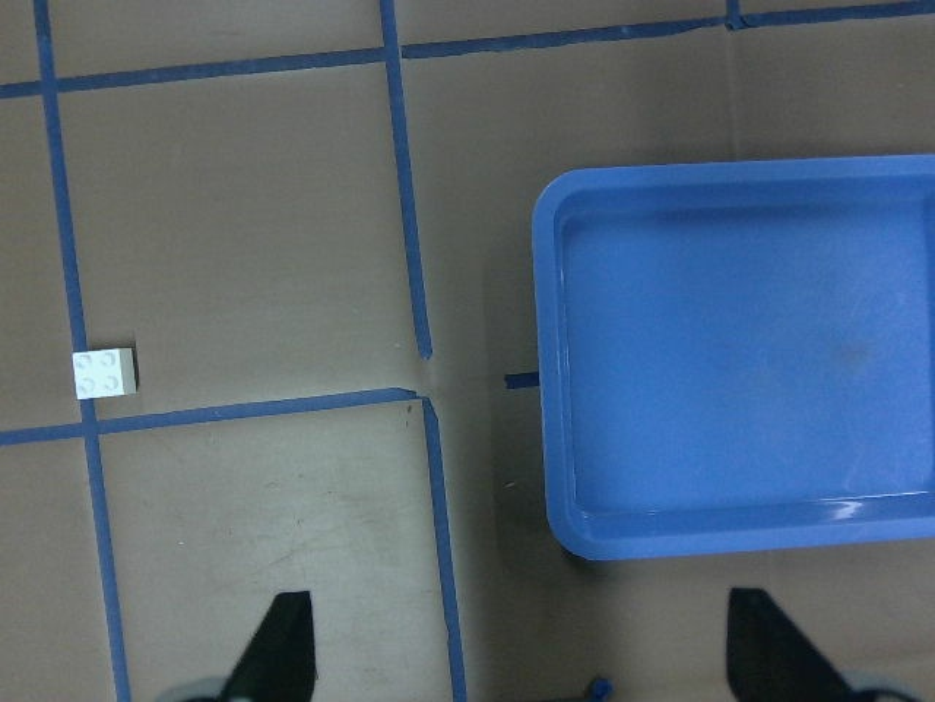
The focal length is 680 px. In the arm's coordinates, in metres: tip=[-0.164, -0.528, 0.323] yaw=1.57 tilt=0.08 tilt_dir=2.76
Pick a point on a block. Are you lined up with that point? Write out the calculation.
Block: at (105, 373)
Going straight down, the gripper lands at: (475, 420)
Error right in the picture ~ -0.259 m
Error up in the picture ~ 0.037 m
Picture right, in the arm's axes = (cos(yaw), sin(yaw)) = (cos(1.57), sin(1.57)) = (0.001, 1.000)
Picture up, in the arm's axes = (-sin(yaw), cos(yaw)) = (-1.000, 0.001)
Move = error right * picture right + error up * picture up = -0.259 * (0.001, 1.000) + 0.037 * (-1.000, 0.001) = (-0.037, -0.259) m
New position = tip + move = (-0.164, -0.528) + (-0.037, -0.259) = (-0.201, -0.787) m
Length of the move = sqrt((-0.037)**2 + (-0.259)**2) = 0.262 m
Lined up (within 0.02 m)? 0.262 >= 0.02, so no
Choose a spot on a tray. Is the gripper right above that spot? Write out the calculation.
Tray: at (544, 366)
Going straight down, the gripper lands at: (475, 420)
Error right in the picture ~ 0.046 m
Error up in the picture ~ 0.040 m
Picture right, in the arm's axes = (cos(yaw), sin(yaw)) = (cos(1.57), sin(1.57)) = (0.001, 1.000)
Picture up, in the arm's axes = (-sin(yaw), cos(yaw)) = (-1.000, 0.001)
Move = error right * picture right + error up * picture up = 0.046 * (0.001, 1.000) + 0.040 * (-1.000, 0.001) = (-0.040, 0.046) m
New position = tip + move = (-0.164, -0.528) + (-0.040, 0.046) = (-0.204, -0.482) m
Length of the move = sqrt((-0.040)**2 + 0.046**2) = 0.061 m
Lined up (within 0.02 m)? 0.061 >= 0.02, so no
